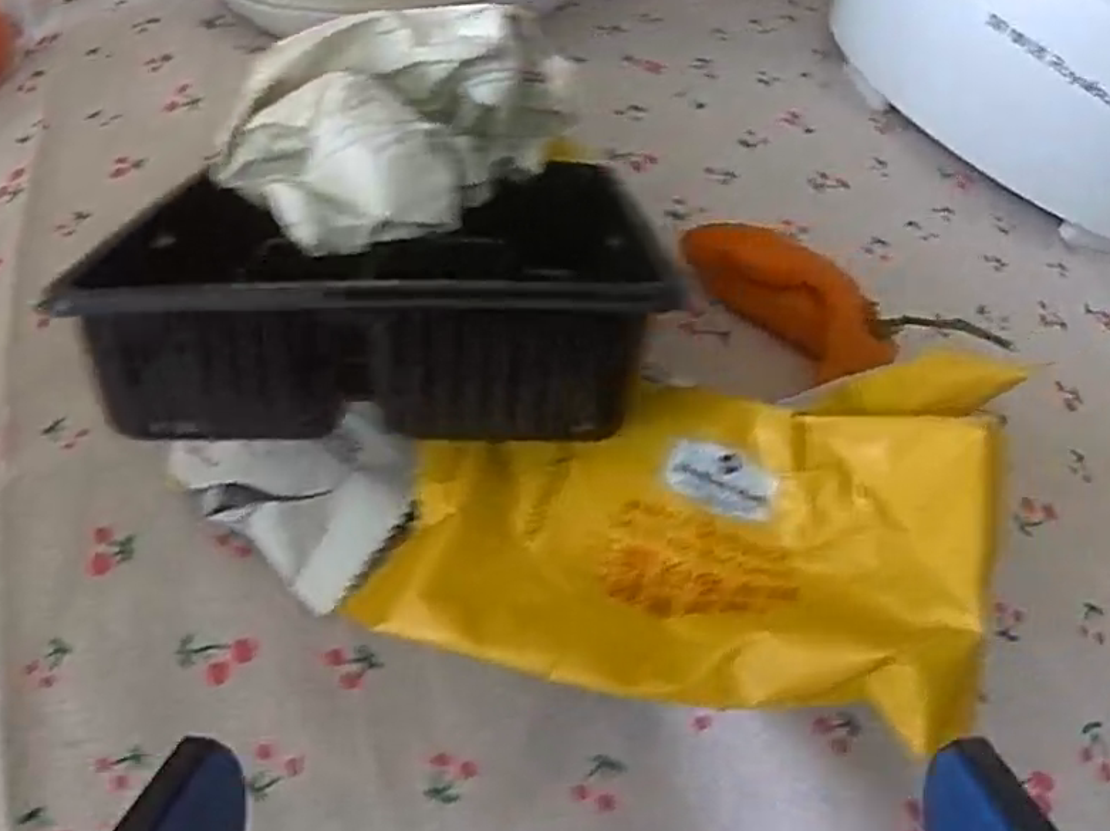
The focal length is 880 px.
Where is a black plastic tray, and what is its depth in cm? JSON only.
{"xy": [364, 326], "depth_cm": 14.2}
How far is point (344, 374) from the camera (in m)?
0.148
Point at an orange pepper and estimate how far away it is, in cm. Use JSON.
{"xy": [790, 291], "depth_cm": 23.4}
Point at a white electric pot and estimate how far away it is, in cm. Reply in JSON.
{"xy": [1087, 41], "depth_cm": 25.3}
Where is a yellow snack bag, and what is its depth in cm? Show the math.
Pixel: (718, 553)
Edges: (415, 449), (995, 565)
Size in pixels = √((995 - 415)² + (565 - 449)²) = 591 px
Actual size ≈ 11.6 cm
Depth = focal length · actual size / size in pixels = 880 · 11.6 / 591 = 17.3 cm
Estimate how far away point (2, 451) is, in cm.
19.7
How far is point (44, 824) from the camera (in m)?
0.156
